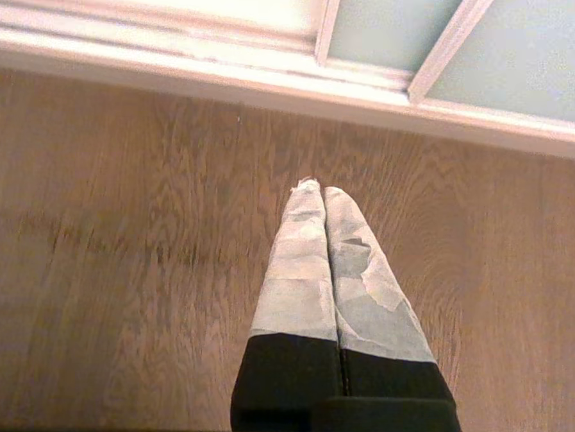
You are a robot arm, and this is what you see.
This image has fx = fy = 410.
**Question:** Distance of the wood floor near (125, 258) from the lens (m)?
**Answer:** 0.68 metres

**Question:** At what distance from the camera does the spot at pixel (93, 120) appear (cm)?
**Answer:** 73 centimetres

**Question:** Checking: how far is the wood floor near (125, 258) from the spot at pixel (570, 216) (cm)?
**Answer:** 80 centimetres

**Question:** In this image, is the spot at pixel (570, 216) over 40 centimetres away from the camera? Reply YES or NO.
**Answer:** YES

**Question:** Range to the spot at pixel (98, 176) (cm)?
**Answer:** 71 centimetres

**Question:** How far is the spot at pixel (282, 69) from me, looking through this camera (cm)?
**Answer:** 69 centimetres

